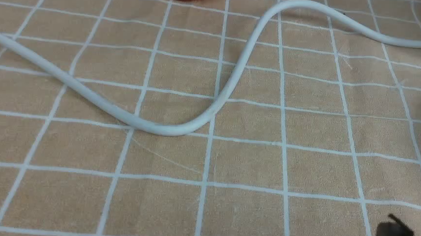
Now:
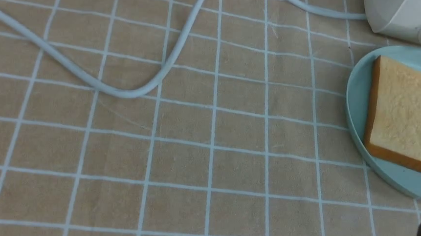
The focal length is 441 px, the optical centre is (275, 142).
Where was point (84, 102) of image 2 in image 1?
[114, 142]
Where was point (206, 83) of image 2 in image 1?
[271, 118]
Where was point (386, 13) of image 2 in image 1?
out of view
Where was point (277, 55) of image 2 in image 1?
[355, 86]
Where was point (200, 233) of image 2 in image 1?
out of view
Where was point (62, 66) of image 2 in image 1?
[89, 103]
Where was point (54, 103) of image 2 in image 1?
[73, 144]
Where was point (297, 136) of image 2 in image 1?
[400, 178]
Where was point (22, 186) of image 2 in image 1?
out of view
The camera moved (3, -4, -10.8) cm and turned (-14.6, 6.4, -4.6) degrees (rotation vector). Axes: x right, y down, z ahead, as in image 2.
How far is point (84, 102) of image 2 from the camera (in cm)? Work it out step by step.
Match in image 1: (114, 142)
Lens distortion: small
Without the rotation = (114, 142) rotated by (14.6, -6.4, 4.6) degrees = (53, 8)
Shift in y = 8 - 102 = -94 px
Pixels from centre = 8 - 142 = -134 px
Depth = (focal length × move down - pixels from centre × move ahead) / shift = (441 × (-4) - (-134) × (-10.8)) / (-94) = (-1764 - 1447.2) / (-94) = -3211.2 / (-94) = 34.2 cm
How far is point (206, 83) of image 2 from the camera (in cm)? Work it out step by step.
Match in image 1: (271, 118)
Lens distortion: small
Without the rotation = (271, 118) rotated by (14.6, -6.4, 4.6) degrees = (227, -2)
Shift in y = -2 - 83 = -85 px
Pixels from centre = -2 - 142 = -144 px
Depth = (focal length × move down - pixels from centre × move ahead) / shift = (441 × (-4) - (-144) × (-10.8)) / (-85) = (-1764 - 1555.2) / (-85) = -3319.2 / (-85) = 39.0 cm
